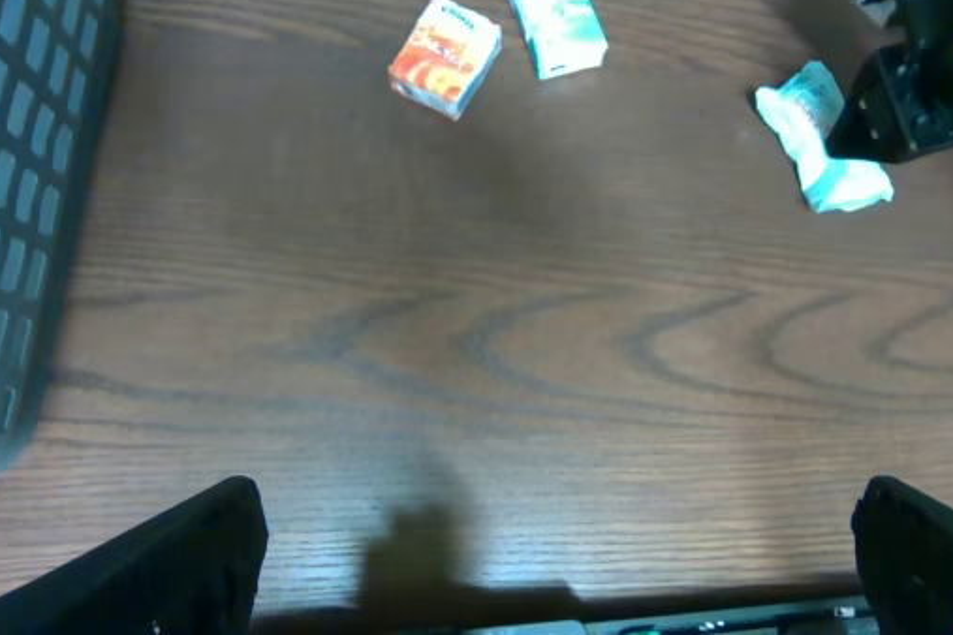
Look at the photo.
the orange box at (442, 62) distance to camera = 41.4 cm
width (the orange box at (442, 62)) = 5.5 cm
